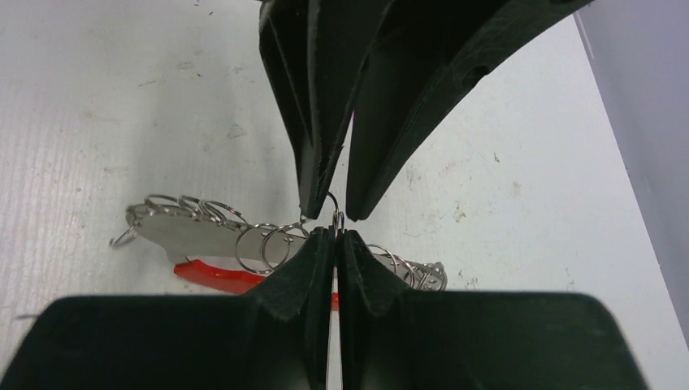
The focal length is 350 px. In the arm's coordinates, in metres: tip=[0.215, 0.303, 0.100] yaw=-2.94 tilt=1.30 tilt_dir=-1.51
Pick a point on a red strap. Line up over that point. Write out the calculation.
Red strap: pixel (211, 275)
Going straight down, the gripper lands at: (334, 237)
Offset right in the image: about -0.037 m
Offset up in the image: about -0.006 m
Image right, in the arm's axes = (cos(yaw), sin(yaw)) = (cos(-2.94), sin(-2.94)) = (-0.980, -0.200)
Image up, in the arm's axes = (-sin(yaw), cos(yaw)) = (0.200, -0.980)
Move = offset right * image right + offset up * image up = -0.037 * (-0.980, -0.200) + (-0.006) * (0.200, -0.980) = (0.035, 0.013) m
Goal = tip + move = (0.215, 0.303) + (0.035, 0.013) = (0.250, 0.316) m
Length of the move = sqrt(0.035^2 + 0.013^2) = 0.037 m
Already lined up (within 0.02 m)? 0.037 >= 0.02, so no
